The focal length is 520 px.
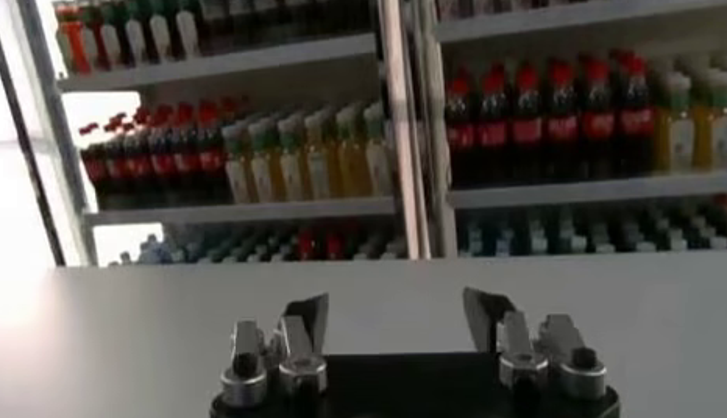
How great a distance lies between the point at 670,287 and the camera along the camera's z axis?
0.481 m

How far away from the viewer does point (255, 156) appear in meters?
1.245

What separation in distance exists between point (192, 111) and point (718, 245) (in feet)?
4.235

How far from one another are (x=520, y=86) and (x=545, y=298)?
67.4 centimetres

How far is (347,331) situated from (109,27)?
115.2 cm

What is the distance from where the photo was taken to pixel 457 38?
1036 millimetres

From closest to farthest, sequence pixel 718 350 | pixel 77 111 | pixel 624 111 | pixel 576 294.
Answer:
pixel 718 350 → pixel 576 294 → pixel 624 111 → pixel 77 111

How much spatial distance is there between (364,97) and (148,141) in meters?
0.574

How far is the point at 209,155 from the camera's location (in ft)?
4.198

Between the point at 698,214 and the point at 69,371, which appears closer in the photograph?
the point at 69,371

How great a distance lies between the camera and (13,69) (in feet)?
7.096

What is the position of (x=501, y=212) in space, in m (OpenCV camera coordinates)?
(0.353, 0.010, 1.306)

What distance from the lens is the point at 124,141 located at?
4.386ft

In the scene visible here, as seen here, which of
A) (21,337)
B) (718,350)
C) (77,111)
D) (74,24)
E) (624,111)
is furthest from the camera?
(77,111)

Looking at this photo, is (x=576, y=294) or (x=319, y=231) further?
(x=319, y=231)

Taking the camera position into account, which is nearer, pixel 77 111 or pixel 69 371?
pixel 69 371

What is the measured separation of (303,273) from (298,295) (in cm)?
6.0

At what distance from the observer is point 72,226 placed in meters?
2.305

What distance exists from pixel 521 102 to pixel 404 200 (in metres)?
0.317

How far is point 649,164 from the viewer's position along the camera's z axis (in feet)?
3.366

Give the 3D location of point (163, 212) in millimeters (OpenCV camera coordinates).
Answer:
(-509, 9, 1340)

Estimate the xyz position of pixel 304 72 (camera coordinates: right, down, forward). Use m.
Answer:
(-0.165, -0.389, 1.475)

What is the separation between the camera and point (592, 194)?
1036mm
